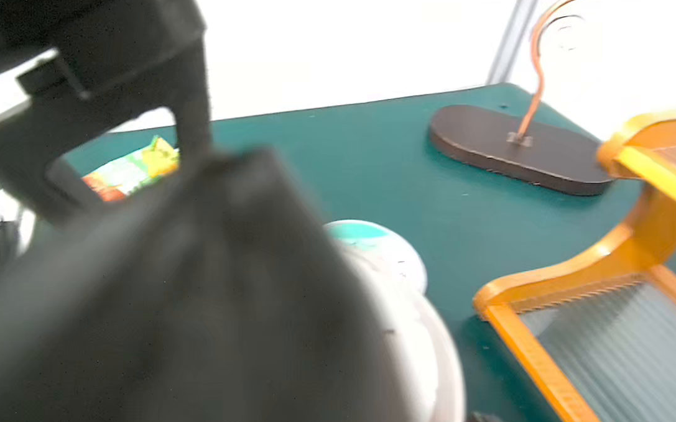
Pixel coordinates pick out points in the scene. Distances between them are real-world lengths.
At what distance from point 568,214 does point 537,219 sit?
44 millimetres

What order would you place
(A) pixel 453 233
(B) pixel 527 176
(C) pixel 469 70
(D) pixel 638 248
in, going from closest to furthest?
(D) pixel 638 248 → (A) pixel 453 233 → (B) pixel 527 176 → (C) pixel 469 70

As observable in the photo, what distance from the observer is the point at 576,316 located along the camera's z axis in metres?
0.404

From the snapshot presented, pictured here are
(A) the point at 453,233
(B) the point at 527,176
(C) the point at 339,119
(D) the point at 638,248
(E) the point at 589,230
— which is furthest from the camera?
(C) the point at 339,119

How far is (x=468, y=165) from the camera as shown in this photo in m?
0.583

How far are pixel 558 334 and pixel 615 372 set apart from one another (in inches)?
1.66

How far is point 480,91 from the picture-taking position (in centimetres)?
74.8

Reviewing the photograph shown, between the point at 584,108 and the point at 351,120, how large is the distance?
0.369 m

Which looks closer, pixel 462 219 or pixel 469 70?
pixel 462 219

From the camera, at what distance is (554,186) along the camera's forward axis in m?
0.566

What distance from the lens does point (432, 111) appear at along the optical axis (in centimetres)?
68.7

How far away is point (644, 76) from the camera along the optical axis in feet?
2.145

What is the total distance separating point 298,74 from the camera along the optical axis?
602mm

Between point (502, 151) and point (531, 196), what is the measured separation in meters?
0.067

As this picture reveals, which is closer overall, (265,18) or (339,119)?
(265,18)

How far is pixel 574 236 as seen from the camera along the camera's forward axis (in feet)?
1.679

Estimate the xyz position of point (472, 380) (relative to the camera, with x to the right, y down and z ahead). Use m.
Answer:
(0.099, 0.121, 0.350)

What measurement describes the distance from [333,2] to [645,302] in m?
0.452

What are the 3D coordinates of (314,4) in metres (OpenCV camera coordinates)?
(-0.034, -0.255, 0.555)

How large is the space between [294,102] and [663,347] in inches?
18.56

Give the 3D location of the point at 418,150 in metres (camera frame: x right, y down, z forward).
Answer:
(0.102, -0.076, 0.592)

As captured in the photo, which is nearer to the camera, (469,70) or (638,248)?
(638,248)

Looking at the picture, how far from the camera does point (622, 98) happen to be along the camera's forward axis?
68.3cm
